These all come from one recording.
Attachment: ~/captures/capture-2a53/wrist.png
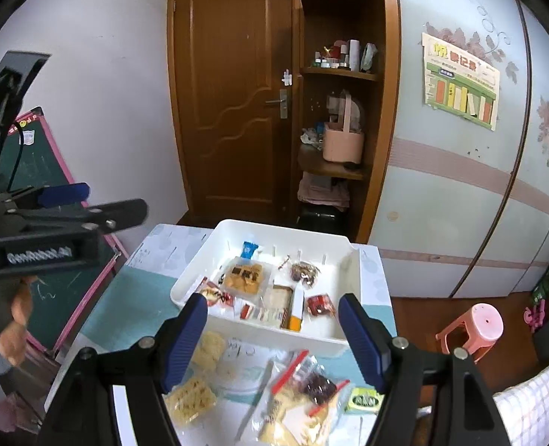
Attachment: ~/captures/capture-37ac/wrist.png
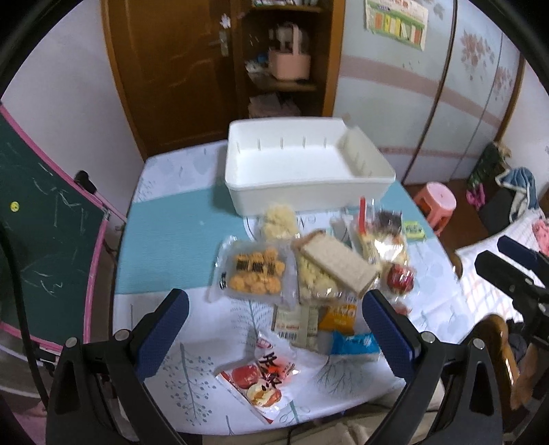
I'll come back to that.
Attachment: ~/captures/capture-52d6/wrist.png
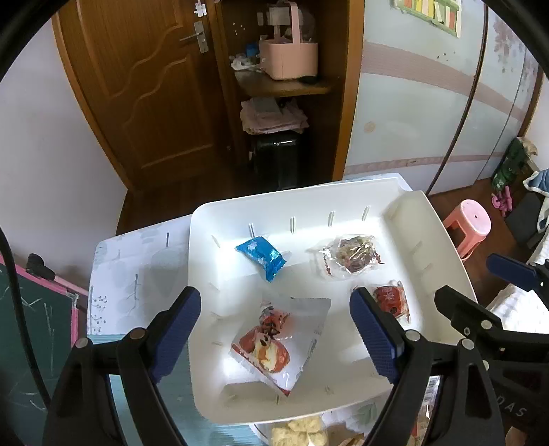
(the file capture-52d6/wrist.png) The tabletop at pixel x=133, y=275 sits 301 millimetres from the camera.
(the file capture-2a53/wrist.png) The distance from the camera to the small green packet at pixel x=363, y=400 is 249 millimetres.
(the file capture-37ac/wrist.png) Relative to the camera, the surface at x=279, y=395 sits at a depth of 196 millimetres.
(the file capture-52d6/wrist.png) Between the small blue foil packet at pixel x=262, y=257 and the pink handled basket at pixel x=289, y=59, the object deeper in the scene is the pink handled basket.
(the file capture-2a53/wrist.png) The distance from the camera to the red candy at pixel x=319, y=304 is 396 millimetres.
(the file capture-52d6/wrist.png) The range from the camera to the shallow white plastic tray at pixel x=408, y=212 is 288 millimetres.
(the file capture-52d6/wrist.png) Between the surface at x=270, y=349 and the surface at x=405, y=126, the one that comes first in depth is the surface at x=270, y=349.
